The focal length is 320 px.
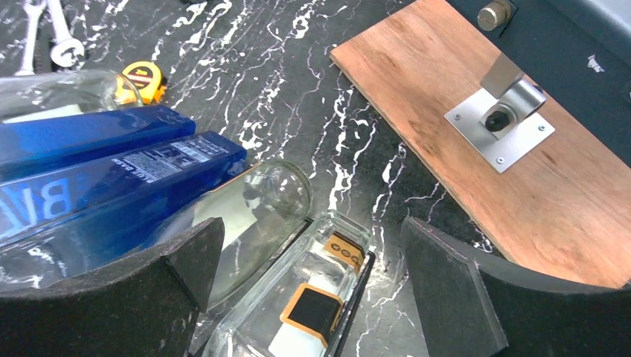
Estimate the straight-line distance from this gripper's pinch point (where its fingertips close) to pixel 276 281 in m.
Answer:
0.109

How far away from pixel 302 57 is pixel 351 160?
175mm

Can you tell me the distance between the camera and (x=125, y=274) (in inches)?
3.16

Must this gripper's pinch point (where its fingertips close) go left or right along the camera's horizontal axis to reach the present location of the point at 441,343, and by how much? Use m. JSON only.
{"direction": "right", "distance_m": 0.042}

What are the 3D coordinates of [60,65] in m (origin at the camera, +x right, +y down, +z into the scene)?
(-0.376, -0.172, 0.470)

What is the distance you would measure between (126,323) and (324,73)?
0.432 meters

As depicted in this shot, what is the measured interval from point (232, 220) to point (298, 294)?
83 mm

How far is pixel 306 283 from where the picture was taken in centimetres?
24.2

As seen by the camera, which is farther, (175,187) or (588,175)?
(588,175)

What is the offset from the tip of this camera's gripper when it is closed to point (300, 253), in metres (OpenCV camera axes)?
(-0.012, 0.042, 0.125)

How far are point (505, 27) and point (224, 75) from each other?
39.5cm

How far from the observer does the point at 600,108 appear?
4.98 inches

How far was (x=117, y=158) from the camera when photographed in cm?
27.1

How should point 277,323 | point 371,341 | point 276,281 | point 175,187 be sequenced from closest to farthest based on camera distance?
point 277,323 < point 276,281 < point 175,187 < point 371,341

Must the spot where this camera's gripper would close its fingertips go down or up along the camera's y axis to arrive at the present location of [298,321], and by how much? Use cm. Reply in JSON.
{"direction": "down", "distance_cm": 7.2}

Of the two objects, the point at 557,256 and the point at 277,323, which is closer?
the point at 277,323

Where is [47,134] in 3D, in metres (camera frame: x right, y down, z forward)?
(-0.220, -0.039, 0.262)

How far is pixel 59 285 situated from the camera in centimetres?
6.9

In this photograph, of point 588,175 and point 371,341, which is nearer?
point 371,341

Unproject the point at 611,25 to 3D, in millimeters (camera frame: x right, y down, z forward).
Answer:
(98, -52, 106)

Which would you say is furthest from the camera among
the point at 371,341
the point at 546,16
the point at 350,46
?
the point at 350,46

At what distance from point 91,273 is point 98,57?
1.715ft

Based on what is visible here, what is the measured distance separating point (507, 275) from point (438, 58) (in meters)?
0.436

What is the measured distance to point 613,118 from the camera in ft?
0.407

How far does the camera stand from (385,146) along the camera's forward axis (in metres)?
0.419

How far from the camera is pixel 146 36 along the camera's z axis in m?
0.489

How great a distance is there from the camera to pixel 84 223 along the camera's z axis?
8.36 inches
